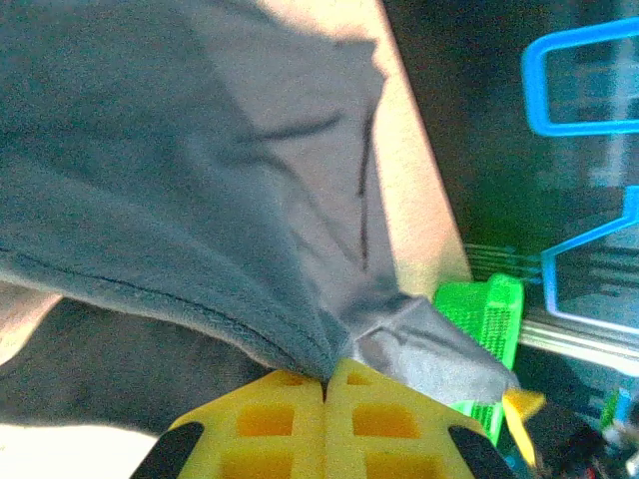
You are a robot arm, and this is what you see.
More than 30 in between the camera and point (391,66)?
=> no
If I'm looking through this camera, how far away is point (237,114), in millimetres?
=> 299 mm, roughly.
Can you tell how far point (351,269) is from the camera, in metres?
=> 0.439 m.
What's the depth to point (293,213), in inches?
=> About 13.9 in.
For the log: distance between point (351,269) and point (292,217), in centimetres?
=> Looks like 12.0 cm.
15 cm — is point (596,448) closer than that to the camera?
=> no
